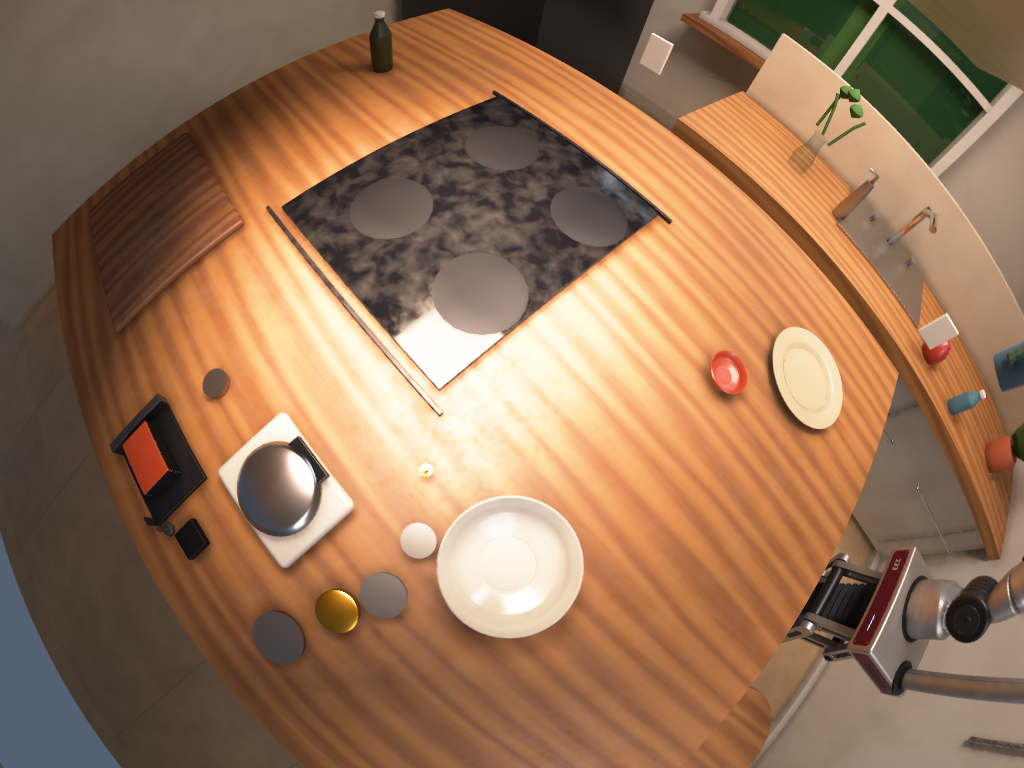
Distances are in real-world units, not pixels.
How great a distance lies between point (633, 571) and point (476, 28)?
185.4 cm

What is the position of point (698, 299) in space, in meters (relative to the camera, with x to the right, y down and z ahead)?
(0.434, -0.197, 0.893)

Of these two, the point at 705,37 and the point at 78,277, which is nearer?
the point at 78,277

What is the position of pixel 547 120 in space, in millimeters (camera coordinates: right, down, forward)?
(102, -761, 1038)

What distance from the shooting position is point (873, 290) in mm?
1087

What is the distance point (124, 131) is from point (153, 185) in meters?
1.72

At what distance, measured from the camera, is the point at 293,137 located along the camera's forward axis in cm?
91.3

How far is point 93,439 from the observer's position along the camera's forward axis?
590mm

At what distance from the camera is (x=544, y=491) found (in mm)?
709

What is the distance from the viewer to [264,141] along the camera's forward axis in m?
0.90

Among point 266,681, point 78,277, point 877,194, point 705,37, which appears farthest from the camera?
point 705,37

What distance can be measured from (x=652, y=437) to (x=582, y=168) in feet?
2.26

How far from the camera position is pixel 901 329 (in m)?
1.06

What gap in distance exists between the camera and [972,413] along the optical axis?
3.382ft

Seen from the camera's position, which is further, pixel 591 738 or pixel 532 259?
pixel 532 259

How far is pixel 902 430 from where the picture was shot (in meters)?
1.23

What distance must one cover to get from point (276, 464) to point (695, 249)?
1.03 m

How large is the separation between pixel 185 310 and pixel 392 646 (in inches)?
31.85

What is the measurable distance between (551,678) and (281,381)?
0.73 m

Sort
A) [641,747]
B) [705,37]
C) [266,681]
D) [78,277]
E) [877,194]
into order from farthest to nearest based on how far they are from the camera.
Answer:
[705,37]
[877,194]
[78,277]
[641,747]
[266,681]

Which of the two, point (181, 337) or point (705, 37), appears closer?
point (181, 337)

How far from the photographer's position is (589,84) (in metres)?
1.15

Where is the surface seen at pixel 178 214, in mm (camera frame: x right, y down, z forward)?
(-855, -435, 768)
